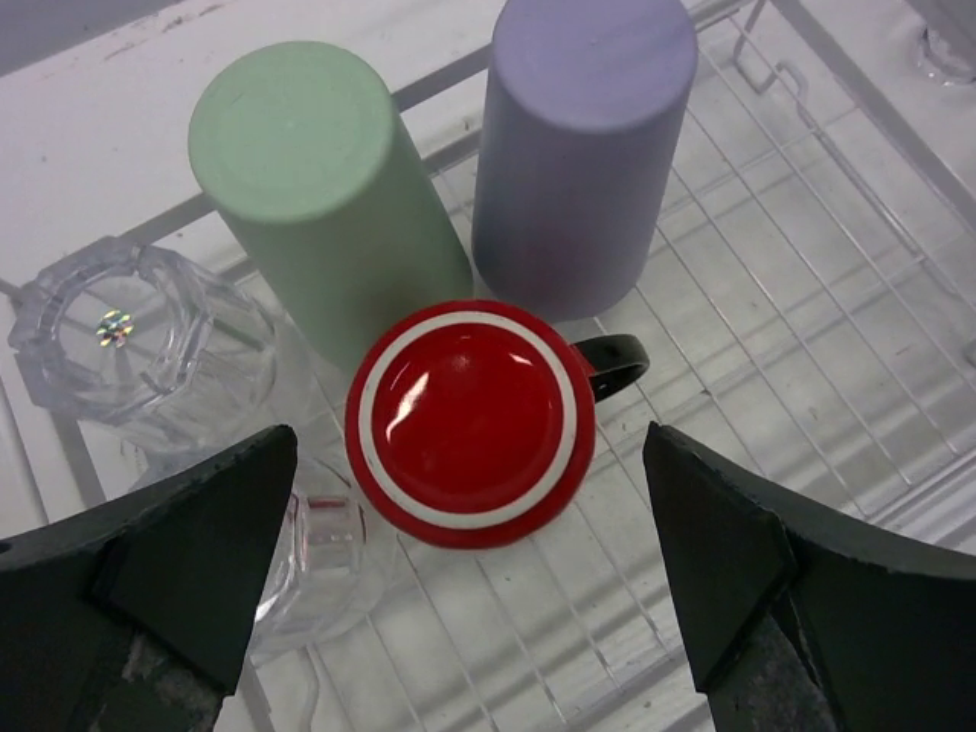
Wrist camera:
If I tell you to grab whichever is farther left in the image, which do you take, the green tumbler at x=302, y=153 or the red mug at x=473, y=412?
the green tumbler

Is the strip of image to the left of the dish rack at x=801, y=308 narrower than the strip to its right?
no

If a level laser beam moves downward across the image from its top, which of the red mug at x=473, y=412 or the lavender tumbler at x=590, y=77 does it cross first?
the lavender tumbler

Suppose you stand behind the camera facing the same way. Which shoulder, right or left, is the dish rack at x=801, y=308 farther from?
left

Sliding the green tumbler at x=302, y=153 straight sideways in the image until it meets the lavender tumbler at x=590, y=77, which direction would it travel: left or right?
right

